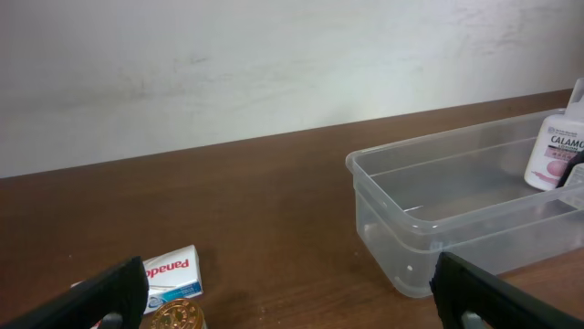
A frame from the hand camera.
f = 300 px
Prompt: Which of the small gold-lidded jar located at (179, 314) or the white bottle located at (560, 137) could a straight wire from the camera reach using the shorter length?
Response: The small gold-lidded jar

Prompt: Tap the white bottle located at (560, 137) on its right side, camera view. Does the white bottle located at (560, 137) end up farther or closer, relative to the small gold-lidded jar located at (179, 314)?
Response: Closer

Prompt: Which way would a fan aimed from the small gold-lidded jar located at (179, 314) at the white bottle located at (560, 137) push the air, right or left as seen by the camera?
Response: Right

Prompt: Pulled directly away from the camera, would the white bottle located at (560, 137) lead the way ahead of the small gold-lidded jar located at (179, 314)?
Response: Yes

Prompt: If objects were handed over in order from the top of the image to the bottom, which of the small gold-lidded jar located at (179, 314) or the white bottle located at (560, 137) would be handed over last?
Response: The small gold-lidded jar

